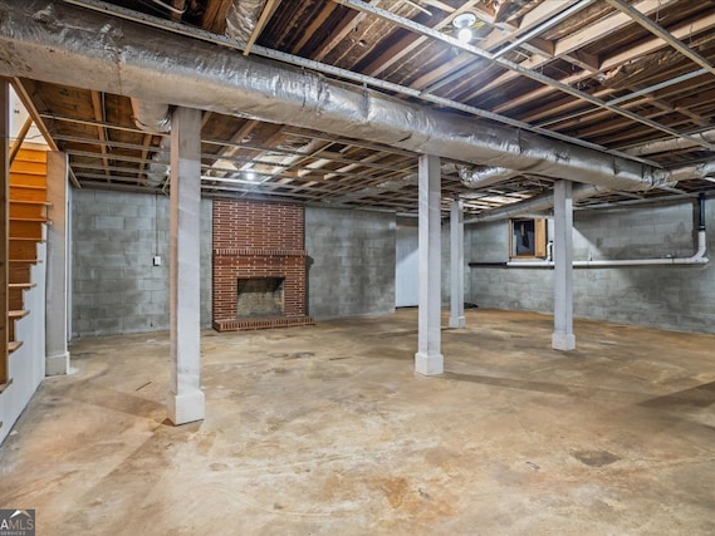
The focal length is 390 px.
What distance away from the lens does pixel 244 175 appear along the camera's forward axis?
6118 mm

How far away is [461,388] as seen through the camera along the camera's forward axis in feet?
12.9

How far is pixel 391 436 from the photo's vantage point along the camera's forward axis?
2.83 metres

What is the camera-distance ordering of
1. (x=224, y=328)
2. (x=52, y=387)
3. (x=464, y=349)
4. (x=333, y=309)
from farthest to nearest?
(x=333, y=309) → (x=224, y=328) → (x=464, y=349) → (x=52, y=387)

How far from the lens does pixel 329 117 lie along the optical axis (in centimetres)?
298

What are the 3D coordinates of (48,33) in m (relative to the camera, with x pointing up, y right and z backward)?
(1.21, -1.60, -2.03)

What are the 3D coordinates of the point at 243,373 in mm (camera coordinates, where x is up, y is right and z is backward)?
(-1184, -1283, -4408)

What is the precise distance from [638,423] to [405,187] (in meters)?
4.68

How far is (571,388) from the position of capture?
12.9 ft

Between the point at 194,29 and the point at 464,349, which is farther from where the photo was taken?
the point at 464,349

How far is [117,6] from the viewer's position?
2.14 meters

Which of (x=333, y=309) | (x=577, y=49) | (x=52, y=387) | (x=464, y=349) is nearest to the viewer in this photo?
(x=577, y=49)

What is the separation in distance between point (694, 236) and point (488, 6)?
7500 mm

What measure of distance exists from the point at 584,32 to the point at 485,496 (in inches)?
111

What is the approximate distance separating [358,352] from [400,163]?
2668 mm

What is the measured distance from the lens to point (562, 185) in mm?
5818

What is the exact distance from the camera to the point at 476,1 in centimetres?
209

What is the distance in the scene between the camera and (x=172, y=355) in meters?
3.05

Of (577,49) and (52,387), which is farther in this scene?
(52,387)

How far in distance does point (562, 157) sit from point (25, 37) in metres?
4.54

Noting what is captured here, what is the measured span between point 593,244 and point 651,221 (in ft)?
3.84

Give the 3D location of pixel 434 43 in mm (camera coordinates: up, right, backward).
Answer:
(1474, 502, -2579)

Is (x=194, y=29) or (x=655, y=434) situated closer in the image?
(x=194, y=29)
